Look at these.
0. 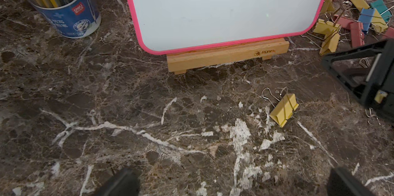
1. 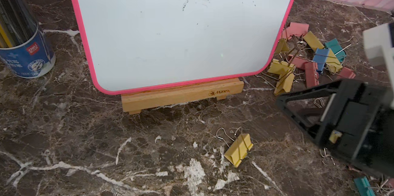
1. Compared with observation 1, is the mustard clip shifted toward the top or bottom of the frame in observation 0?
Top
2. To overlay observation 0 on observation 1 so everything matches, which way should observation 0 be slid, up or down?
Down
